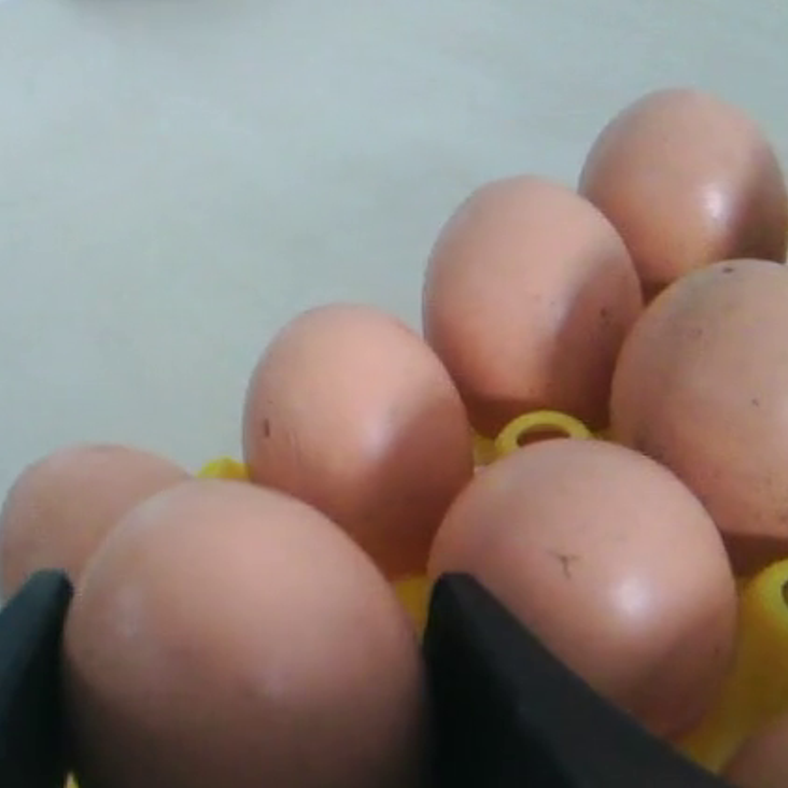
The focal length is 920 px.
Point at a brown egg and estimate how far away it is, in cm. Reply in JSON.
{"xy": [245, 684], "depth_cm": 8.9}
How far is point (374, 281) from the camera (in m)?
0.30
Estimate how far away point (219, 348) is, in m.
0.30
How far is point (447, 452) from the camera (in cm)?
15.8
